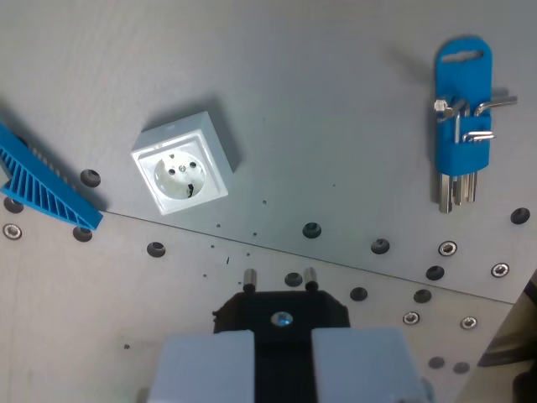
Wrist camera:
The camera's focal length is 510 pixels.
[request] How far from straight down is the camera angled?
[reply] 27 degrees
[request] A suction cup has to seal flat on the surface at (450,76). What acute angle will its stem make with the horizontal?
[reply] 81 degrees
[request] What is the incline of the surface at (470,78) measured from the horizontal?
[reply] 6 degrees
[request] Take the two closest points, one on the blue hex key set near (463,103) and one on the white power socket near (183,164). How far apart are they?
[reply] 0.168 m
